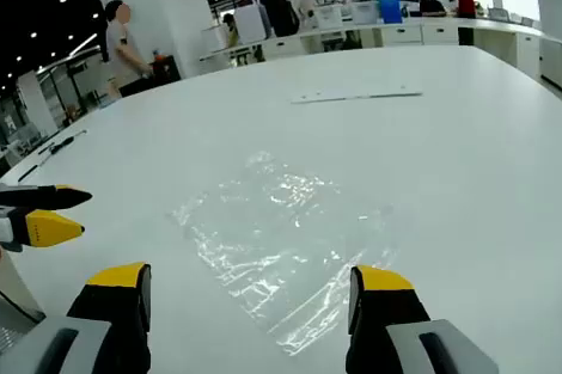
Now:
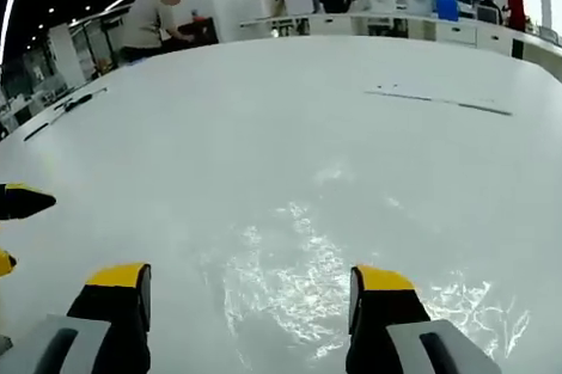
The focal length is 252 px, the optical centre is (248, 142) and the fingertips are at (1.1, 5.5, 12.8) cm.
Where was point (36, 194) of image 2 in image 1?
[79, 191]
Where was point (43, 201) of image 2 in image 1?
[82, 197]
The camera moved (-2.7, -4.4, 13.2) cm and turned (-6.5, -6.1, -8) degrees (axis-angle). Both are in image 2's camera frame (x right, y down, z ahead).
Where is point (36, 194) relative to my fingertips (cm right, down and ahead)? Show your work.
Same point in image 1: (79, 191)
Lens distortion: too large to triangulate
Depth ≈ 14.6 cm
Right of the camera ≈ -17.1 cm
Down from the camera ≈ 4.2 cm
Offset = (right, down, depth) − fingertips = (-17.1, 4.2, 14.6) − (1.1, 5.5, 12.8) = (-18.2, -1.3, 1.8) cm
Between the fingers? no
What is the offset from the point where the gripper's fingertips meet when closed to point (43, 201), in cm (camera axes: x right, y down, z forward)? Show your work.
Same point in image 1: (82, 197)
Lens distortion: too large to triangulate
Depth ≈ 15.0 cm
Right of the camera ≈ -16.7 cm
Down from the camera ≈ 4.8 cm
Offset = (right, down, depth) − fingertips = (-16.7, 4.8, 15.0) − (1.1, 5.5, 12.8) = (-17.8, -0.7, 2.2) cm
Between the fingers? no
